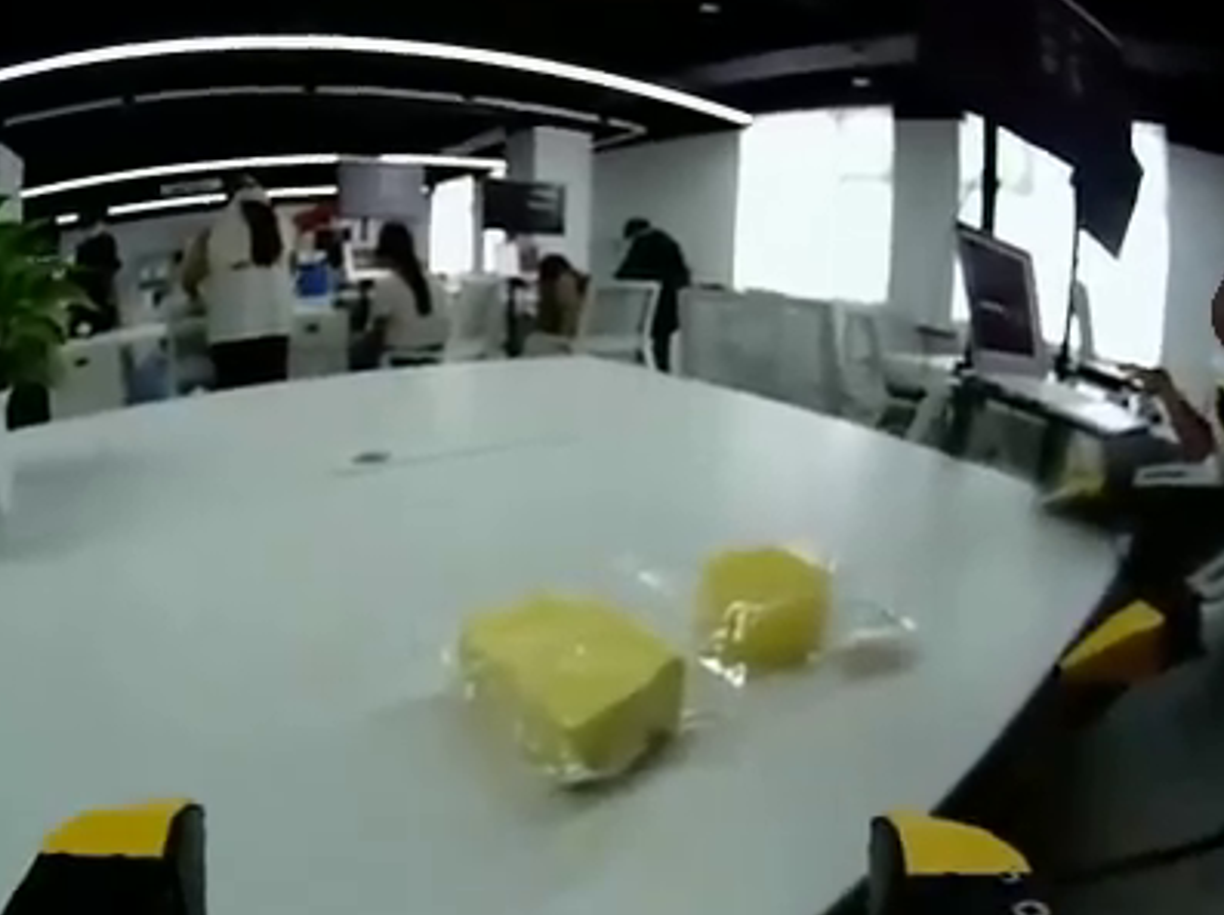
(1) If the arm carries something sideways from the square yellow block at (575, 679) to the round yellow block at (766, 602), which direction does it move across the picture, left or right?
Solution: right
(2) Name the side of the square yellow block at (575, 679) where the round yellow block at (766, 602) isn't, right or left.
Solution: left
